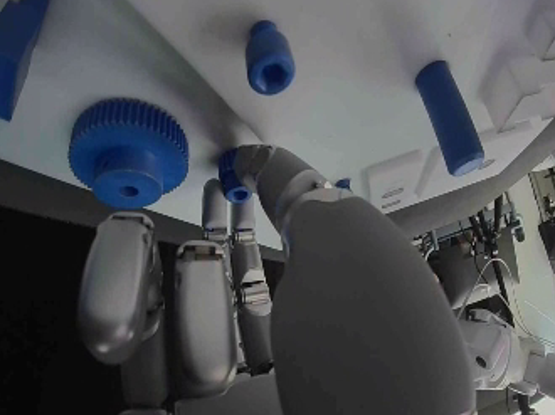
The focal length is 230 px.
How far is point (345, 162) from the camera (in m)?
0.154
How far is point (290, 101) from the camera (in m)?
0.085
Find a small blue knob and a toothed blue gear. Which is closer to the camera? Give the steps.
Small blue knob: at (269, 59), depth ~ 4.9 cm
Toothed blue gear: at (132, 155), depth ~ 8.0 cm
Depths: 4.9 < 8.0
Closer: small blue knob
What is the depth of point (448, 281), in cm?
143.4
